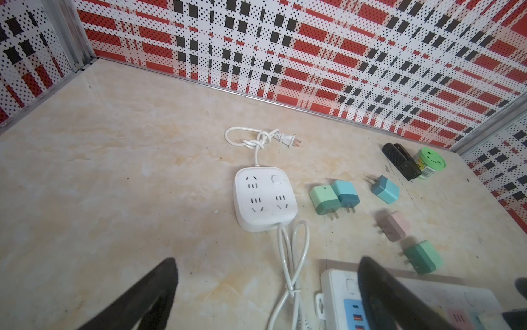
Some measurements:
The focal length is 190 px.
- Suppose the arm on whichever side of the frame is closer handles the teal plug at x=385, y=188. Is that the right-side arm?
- yes
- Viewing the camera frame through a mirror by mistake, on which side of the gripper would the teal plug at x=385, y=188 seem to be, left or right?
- left
